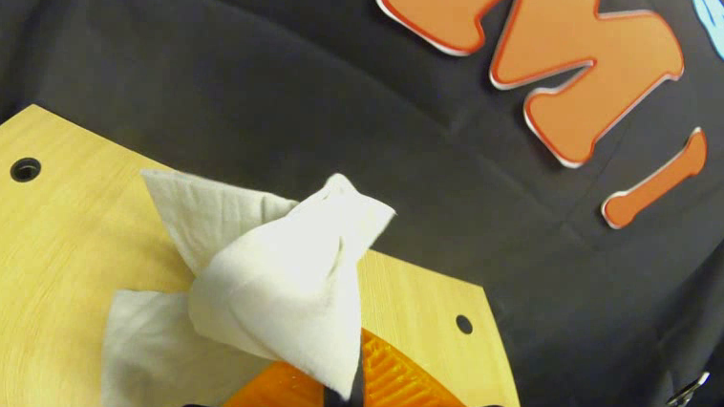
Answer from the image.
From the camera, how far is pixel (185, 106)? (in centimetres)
36.2 centimeters from the camera.
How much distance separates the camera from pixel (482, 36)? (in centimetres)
I'd say 26.2 centimeters.
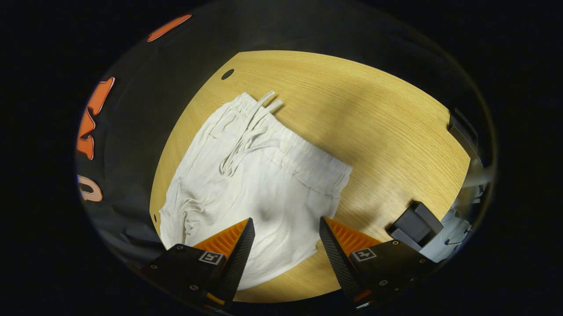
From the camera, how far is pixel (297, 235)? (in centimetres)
15.3 centimeters from the camera.
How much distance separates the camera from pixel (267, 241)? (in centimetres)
I'd say 16.3 centimeters.
